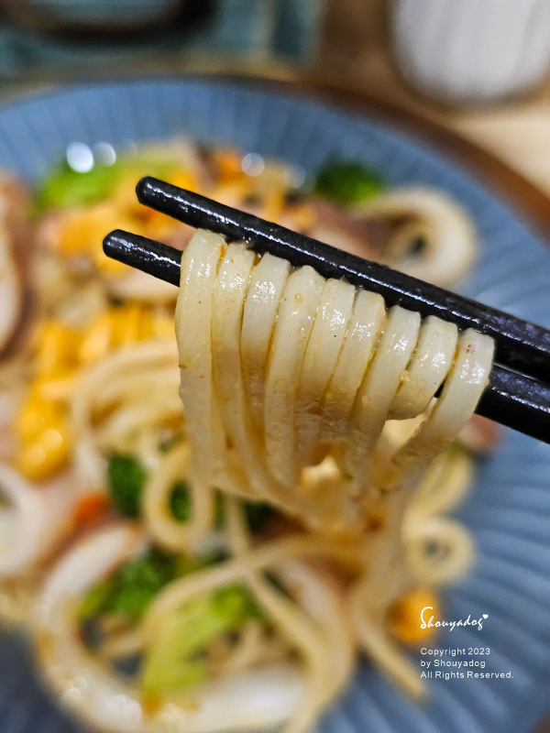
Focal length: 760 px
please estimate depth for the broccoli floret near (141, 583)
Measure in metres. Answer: Around 0.204 m
